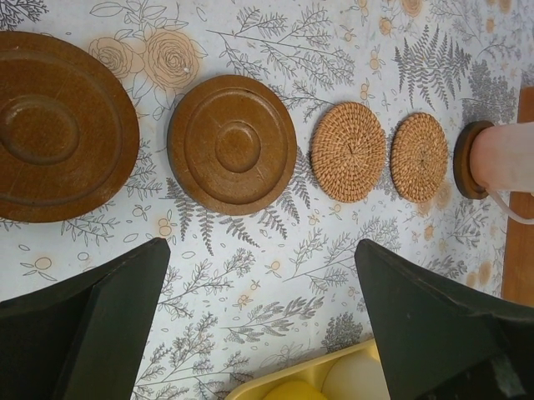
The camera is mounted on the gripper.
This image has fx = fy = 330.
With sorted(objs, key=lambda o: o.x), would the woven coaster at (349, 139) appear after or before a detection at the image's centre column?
after
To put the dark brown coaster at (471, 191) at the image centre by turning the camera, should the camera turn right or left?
right
